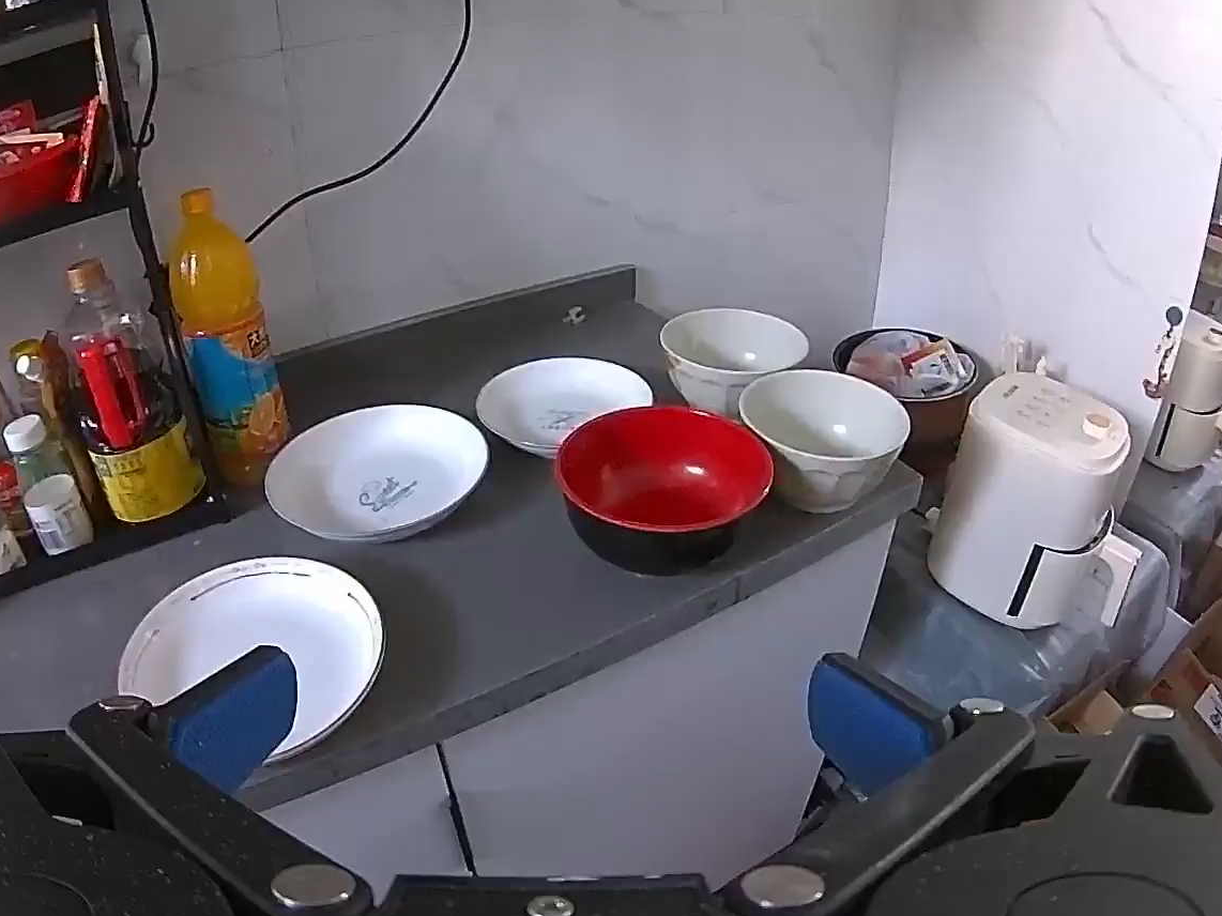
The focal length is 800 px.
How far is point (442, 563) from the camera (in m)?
0.654
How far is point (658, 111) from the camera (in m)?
0.983
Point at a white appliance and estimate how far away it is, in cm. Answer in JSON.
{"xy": [1023, 522], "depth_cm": 80.1}
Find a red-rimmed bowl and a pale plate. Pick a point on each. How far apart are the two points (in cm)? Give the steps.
Red-rimmed bowl: pixel (661, 484), depth: about 68.3 cm
Pale plate: pixel (376, 474), depth: about 75.7 cm
Offset in the image plane: about 26.5 cm
Depth offset = 75.7 - 68.3 = 7.4 cm
Straight-line distance = sqrt(offset in the image plane^2 + depth offset^2) = sqrt(26.5^2 + 7.4^2) = 27.5 cm
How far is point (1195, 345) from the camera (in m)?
0.992
